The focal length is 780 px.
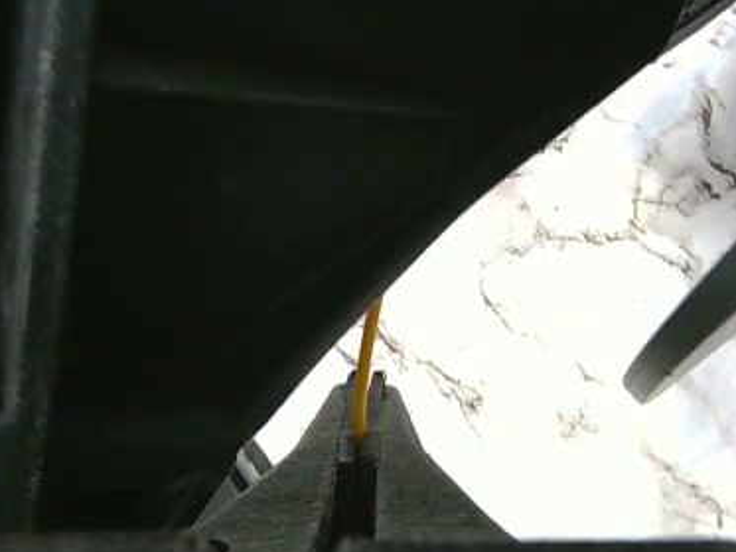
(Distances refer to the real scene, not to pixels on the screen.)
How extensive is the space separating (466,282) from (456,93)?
199 millimetres

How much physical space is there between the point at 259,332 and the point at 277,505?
20 mm

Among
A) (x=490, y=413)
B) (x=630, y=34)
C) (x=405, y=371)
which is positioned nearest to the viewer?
(x=630, y=34)

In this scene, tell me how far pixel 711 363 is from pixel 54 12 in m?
0.218

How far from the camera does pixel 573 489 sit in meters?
0.265

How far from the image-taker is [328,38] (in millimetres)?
72

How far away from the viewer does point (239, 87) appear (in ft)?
0.223

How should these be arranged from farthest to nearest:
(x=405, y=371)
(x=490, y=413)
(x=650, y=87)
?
(x=405, y=371) > (x=490, y=413) > (x=650, y=87)

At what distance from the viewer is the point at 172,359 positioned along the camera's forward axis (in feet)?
0.267

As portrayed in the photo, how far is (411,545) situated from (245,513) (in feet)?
0.187

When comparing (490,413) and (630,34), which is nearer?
(630,34)

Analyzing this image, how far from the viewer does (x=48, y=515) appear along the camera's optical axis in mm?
85

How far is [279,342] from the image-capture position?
88 millimetres

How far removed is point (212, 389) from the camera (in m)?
0.086

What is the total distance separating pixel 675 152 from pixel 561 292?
0.058 m

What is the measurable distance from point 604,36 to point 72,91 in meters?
0.063

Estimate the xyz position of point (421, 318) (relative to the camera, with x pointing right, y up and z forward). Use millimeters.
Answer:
(20, -16, 296)

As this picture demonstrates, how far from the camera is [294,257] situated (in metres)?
0.084

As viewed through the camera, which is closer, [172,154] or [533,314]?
[172,154]

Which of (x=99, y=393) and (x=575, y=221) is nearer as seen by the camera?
(x=99, y=393)

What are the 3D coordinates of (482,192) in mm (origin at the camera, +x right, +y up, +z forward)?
(14, 10, 95)

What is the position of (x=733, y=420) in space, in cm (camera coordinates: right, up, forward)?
(11.0, -4.4, 22.6)

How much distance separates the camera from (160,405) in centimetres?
8.3
